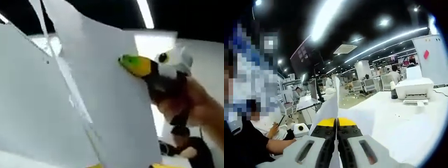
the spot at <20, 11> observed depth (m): 3.2
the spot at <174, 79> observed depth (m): 0.3
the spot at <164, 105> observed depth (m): 0.3
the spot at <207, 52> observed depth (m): 2.5
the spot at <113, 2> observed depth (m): 2.8
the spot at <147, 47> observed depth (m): 2.3
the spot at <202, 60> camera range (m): 2.5
